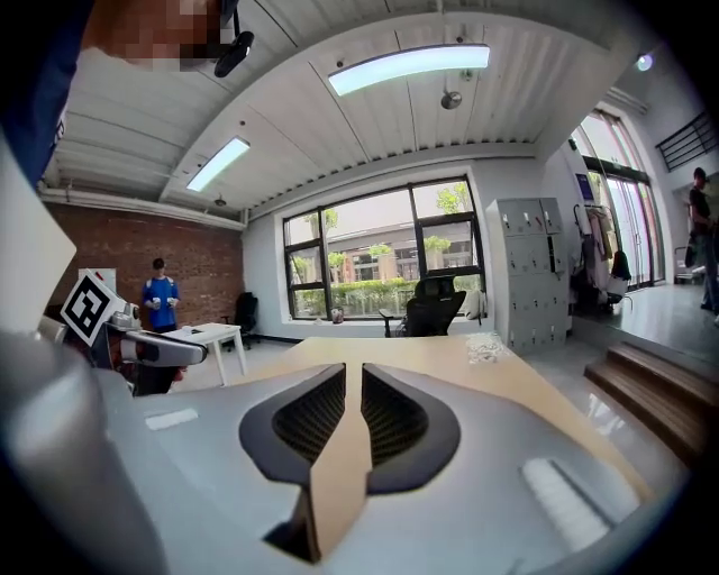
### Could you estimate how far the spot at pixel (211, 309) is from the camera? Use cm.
261.7 cm

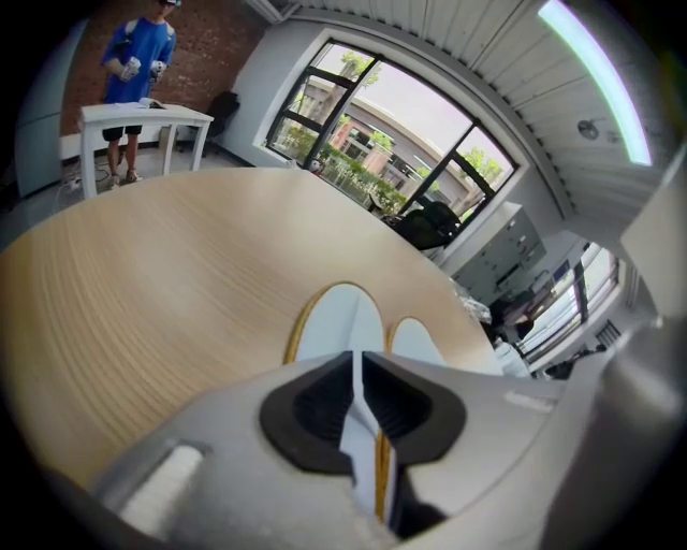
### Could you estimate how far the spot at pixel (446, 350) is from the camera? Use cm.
26.0 cm

